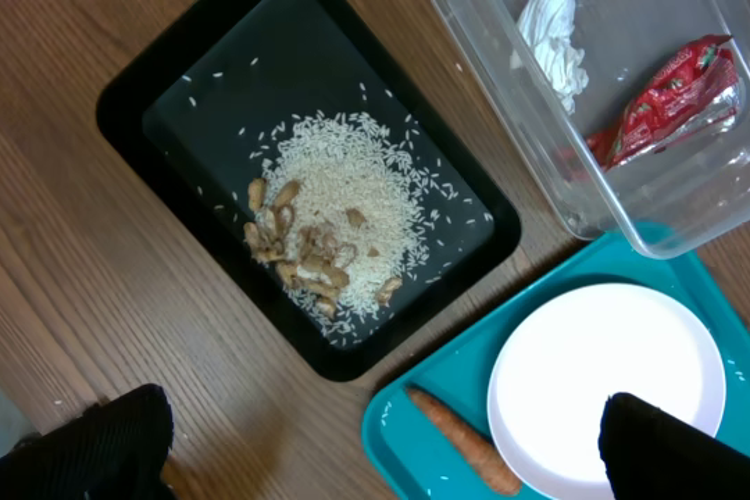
Looking at this photo's reflection in a mirror, which side of the picture is the shallow black rectangular tray at (181, 47) on, left or right?
=> Right.
The white bowl at (613, 339) would vanish from the frame earliest under a pan in which direction, left or right?
=> Left.
